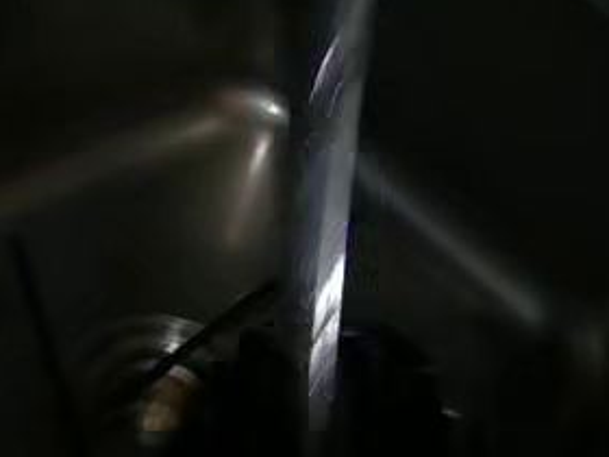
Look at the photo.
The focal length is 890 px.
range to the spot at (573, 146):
52.6 centimetres
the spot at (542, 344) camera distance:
55.4 centimetres
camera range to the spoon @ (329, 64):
9.2 centimetres
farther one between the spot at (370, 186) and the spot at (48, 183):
The spot at (370, 186)
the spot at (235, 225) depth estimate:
56.8 centimetres
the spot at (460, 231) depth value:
58.8 centimetres
